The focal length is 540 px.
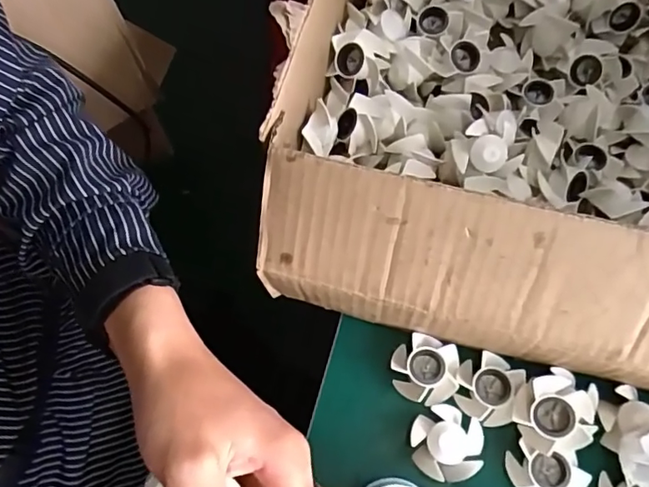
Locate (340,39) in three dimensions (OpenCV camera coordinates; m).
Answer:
(0.012, -0.146, 0.385)

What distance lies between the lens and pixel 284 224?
315 millimetres

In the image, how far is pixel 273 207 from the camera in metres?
0.31

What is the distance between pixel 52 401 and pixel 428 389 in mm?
311

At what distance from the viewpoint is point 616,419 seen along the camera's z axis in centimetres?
33.0

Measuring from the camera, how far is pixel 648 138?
380 mm

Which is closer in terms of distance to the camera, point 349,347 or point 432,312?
point 432,312

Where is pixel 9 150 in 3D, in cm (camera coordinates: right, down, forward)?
(-19.9, -5.9, 34.1)

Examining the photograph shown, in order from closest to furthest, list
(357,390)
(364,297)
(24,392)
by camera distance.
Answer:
(364,297) → (357,390) → (24,392)

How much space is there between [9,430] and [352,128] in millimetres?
337

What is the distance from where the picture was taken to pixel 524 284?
291 mm

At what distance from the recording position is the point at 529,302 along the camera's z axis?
29.5 cm

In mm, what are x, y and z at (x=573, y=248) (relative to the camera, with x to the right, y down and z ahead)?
(126, 2, 274)

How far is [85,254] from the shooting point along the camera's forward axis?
1.059 ft

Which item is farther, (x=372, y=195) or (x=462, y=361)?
(x=462, y=361)

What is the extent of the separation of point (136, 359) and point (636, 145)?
0.37 m

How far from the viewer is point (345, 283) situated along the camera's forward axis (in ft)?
1.05

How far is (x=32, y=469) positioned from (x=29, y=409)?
0.06 meters

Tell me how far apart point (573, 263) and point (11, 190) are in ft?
1.11

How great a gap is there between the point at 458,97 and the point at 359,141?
0.08 metres

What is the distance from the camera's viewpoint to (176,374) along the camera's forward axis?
27.0 cm

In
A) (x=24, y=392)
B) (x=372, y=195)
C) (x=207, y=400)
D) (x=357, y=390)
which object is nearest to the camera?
(x=207, y=400)

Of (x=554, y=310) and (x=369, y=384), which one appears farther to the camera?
(x=369, y=384)
